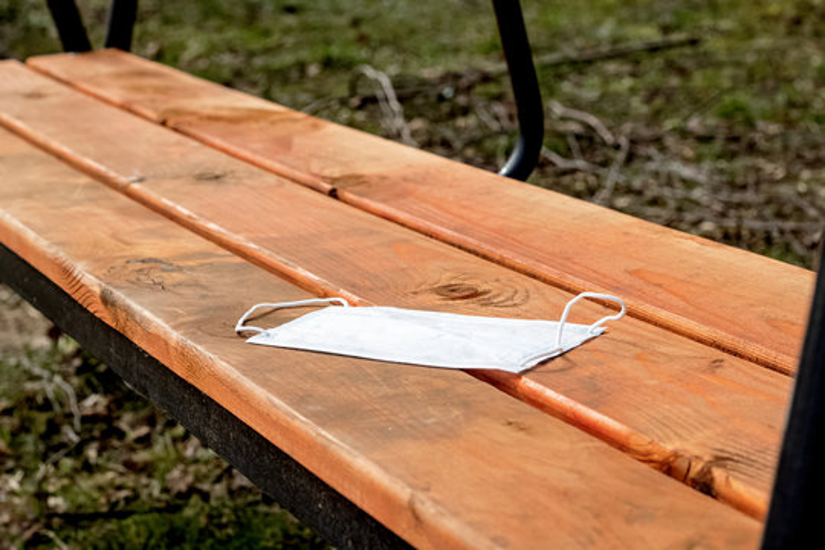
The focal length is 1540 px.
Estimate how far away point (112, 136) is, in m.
1.043
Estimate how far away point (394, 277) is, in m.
0.773
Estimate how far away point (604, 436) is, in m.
0.632
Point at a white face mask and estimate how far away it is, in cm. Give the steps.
Pixel: (428, 335)
Opposite edges: (236, 329), (621, 317)
Size in the image = √((621 − 236)² + (329 − 317)²) = 385 px
True size ≈ 17.4 cm
Depth = focal length × true size / size in the image = 1540 × 17.4 / 385 = 69.6 cm
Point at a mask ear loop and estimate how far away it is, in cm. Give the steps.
Pixel: (284, 306)
Opposite edges: (236, 324), (342, 298)
Size in the image = √((342 − 236)² + (324 − 298)²) = 109 px
True size ≈ 5.1 cm
Depth = focal length × true size / size in the image = 1540 × 5.1 / 109 = 72.1 cm
